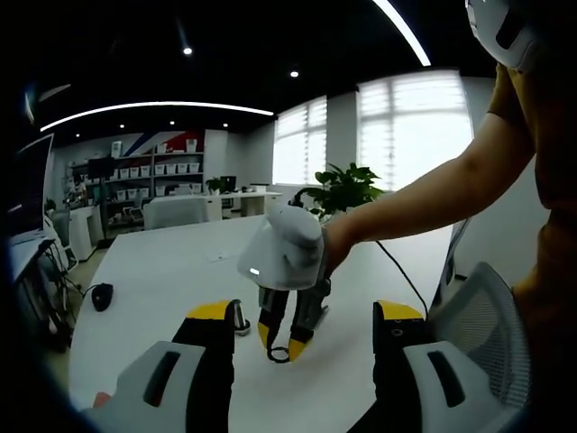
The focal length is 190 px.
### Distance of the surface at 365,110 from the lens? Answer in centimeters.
236.4 cm.

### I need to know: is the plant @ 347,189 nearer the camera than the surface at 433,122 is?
Yes.

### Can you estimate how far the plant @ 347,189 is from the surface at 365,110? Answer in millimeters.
2154 mm.

